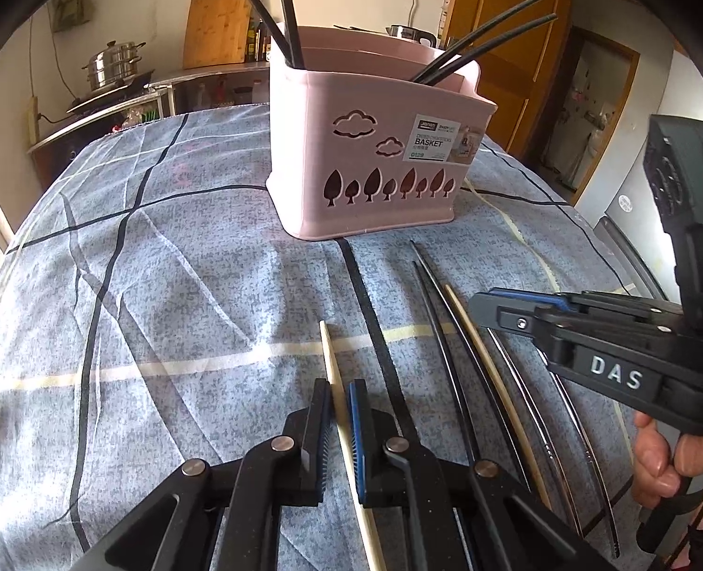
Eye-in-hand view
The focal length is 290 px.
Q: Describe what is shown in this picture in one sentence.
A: A gripper holds a pale wooden chopstick over a table covered with a blue-grey checked cloth, with more chopsticks lying nearby and a pink basket behind them.
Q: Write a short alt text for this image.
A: A gripper picks up a chopstick beside a pink basket on a cloth-covered table.
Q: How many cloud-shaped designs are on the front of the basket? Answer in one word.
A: Two
Q: Please estimate how far pixel [123, 473] lies from the checked cloth near [157, 289].
A: About 10.3 centimeters.
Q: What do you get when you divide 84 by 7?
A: It is 12.
